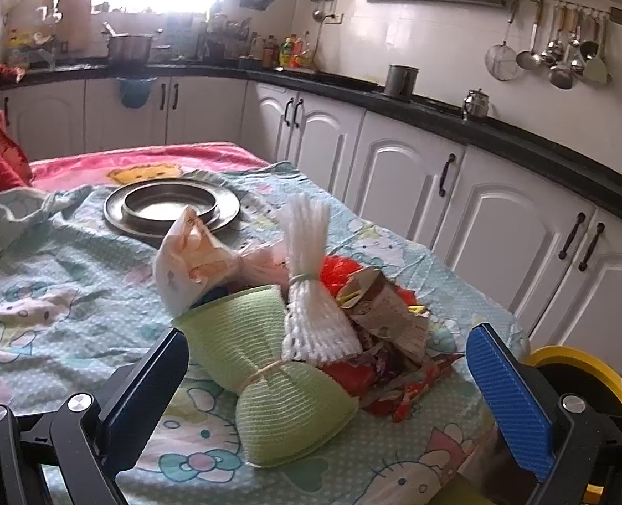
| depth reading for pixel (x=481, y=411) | 0.26 meters |
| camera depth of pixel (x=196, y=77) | 1.43 meters |
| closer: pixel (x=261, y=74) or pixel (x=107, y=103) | Pixel (x=107, y=103) |
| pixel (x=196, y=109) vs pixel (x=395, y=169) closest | Pixel (x=395, y=169) |
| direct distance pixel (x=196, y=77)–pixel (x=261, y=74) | 0.32 meters |
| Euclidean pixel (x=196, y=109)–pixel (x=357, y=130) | 0.87 meters |
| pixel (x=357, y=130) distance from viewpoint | 1.13 meters |
